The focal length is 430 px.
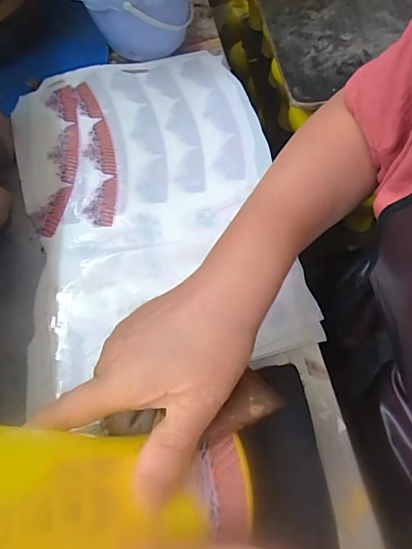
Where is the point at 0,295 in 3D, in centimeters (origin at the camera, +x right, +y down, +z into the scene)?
(-19.4, 1.6, 43.9)

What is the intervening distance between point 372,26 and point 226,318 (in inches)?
26.09

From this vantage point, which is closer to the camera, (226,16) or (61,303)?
(61,303)

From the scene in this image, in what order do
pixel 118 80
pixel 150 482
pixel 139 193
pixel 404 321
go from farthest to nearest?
pixel 118 80 > pixel 139 193 > pixel 404 321 > pixel 150 482

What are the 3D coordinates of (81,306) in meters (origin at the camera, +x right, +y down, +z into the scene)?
(-0.112, 0.026, 0.416)

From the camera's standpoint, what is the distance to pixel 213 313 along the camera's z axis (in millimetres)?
251

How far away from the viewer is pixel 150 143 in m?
0.50

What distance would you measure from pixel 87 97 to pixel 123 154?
9.6 centimetres

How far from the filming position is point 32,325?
16.62 inches

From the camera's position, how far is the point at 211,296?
25.5cm

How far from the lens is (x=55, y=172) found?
48.7 cm

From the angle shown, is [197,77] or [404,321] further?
[197,77]

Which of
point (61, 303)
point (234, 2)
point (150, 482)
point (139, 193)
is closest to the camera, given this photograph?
point (150, 482)

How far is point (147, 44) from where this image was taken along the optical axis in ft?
1.73

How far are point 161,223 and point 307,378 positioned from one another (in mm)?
205

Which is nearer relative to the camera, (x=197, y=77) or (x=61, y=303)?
(x=61, y=303)

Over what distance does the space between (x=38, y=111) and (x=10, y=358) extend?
291 millimetres

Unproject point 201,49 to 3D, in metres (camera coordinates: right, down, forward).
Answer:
(-0.007, -0.314, 0.557)

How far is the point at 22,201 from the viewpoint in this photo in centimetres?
47.4

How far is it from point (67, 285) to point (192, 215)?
136mm

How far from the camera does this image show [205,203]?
448mm

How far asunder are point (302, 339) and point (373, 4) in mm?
660

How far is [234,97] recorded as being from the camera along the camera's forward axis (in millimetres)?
510
